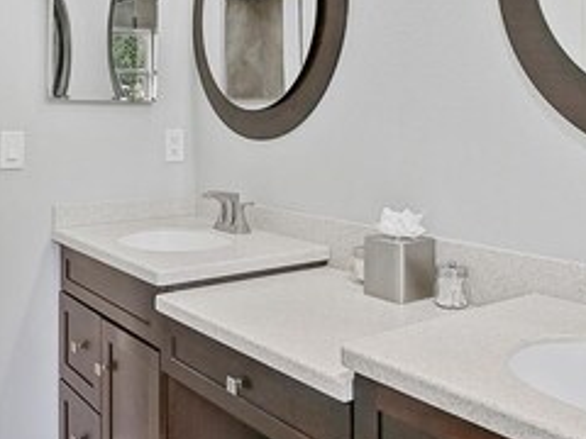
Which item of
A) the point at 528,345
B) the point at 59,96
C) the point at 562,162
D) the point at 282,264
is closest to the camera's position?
the point at 528,345

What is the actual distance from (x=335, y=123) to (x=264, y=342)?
2.90 feet

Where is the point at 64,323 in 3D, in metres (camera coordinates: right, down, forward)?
(-0.79, 0.35, 2.51)

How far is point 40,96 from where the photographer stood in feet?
7.84

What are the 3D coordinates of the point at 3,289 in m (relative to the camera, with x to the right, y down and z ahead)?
(-0.98, 0.22, 2.42)

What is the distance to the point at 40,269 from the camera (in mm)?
2495

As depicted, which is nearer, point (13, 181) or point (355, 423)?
point (355, 423)

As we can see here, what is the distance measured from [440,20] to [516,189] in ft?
1.51

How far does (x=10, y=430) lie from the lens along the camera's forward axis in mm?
2510

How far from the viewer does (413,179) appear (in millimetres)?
1891

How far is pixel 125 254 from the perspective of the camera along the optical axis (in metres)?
2.02

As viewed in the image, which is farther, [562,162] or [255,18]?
[255,18]

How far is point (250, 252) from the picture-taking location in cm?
206

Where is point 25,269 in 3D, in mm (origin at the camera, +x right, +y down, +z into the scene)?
(-922, 162, 2460)

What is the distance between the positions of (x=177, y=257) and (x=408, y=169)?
67cm

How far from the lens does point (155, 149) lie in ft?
8.81

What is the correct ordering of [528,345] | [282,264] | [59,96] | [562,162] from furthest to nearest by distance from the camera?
[59,96]
[282,264]
[562,162]
[528,345]

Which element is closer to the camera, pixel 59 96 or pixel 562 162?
pixel 562 162

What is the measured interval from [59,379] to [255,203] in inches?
36.6

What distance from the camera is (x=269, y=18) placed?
2300 mm

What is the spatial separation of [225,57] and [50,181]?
759 millimetres

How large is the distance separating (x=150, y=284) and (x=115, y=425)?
52 centimetres

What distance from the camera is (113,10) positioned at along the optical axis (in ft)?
8.15
